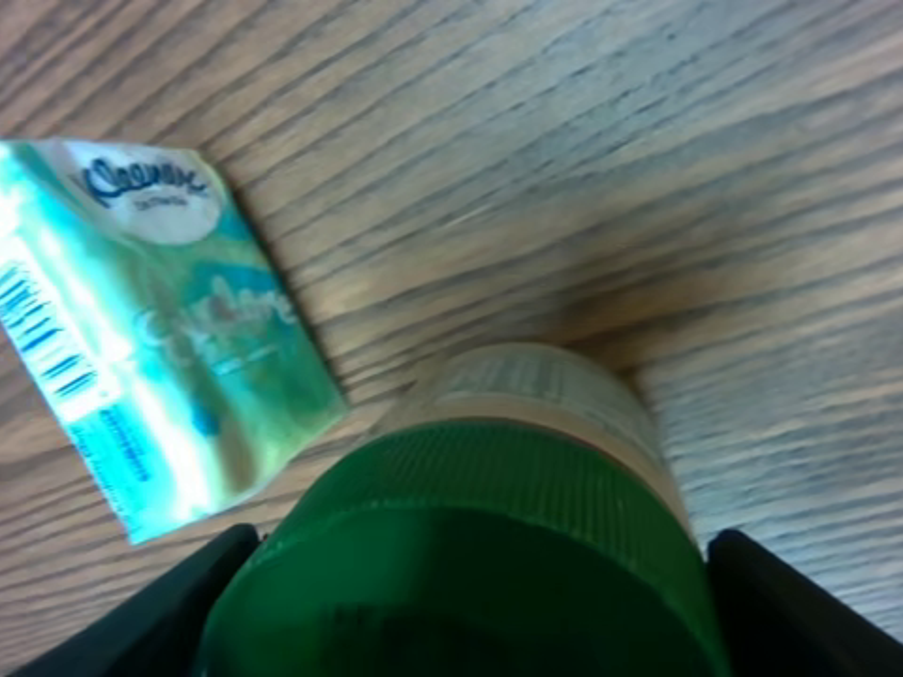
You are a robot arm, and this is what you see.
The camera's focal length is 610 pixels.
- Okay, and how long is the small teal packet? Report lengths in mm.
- Around 74 millimetres
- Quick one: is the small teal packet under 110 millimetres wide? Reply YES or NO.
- YES
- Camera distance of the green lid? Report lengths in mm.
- Around 63 millimetres
